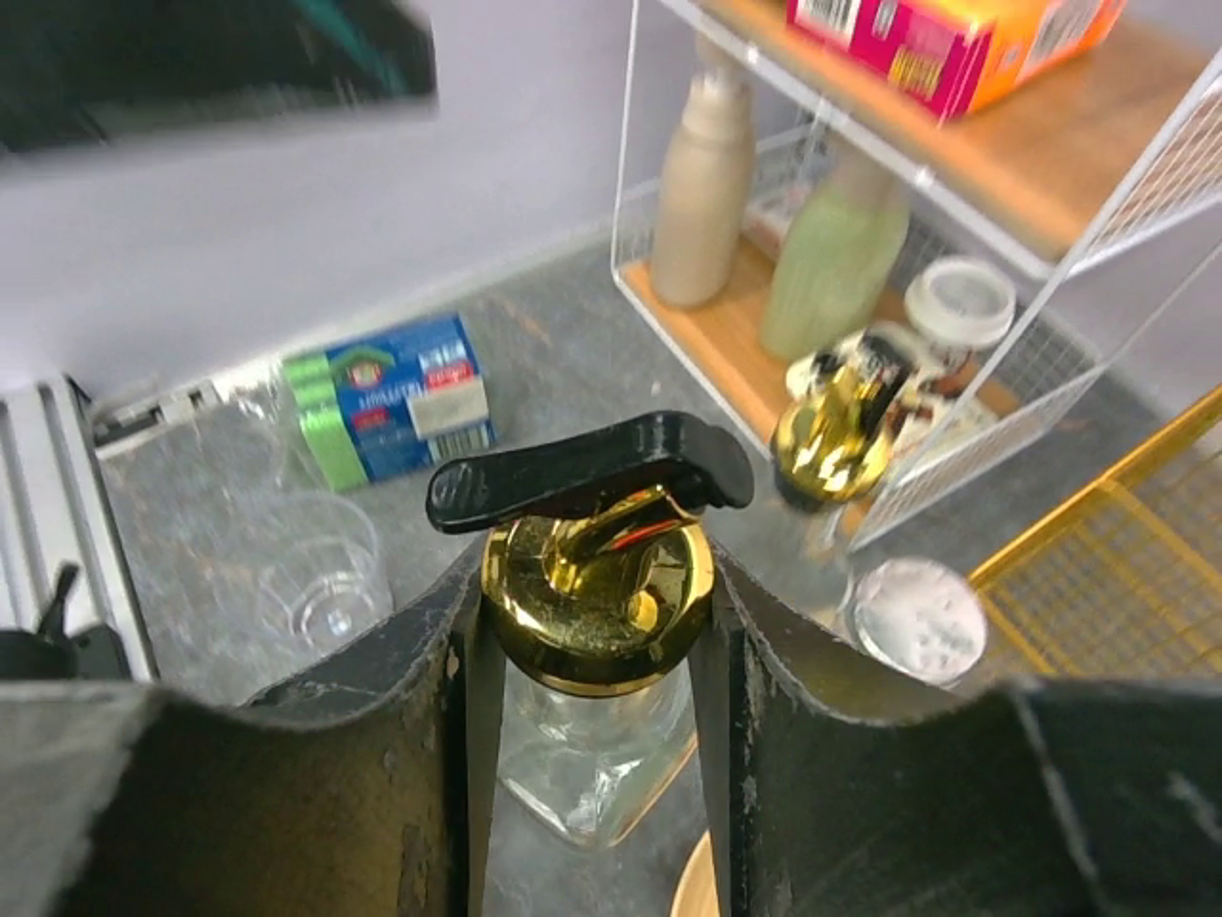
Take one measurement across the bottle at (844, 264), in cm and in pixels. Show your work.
Physical span ≈ 7.3 cm
Edge pixels: (785, 238), (883, 282)
Apparent span = √((883 - 785)² + (282 - 238)²) = 107 px
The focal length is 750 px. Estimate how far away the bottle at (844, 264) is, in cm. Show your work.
Depth = focal length · physical span / apparent span = 750 · 7.3 / 107 = 51.2 cm
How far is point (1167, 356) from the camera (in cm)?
58.5
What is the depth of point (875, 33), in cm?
33.7
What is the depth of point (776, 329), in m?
0.556
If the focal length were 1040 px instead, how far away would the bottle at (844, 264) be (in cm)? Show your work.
Depth = focal length · physical span / apparent span = 1040 · 7.3 / 107 = 71.0 cm
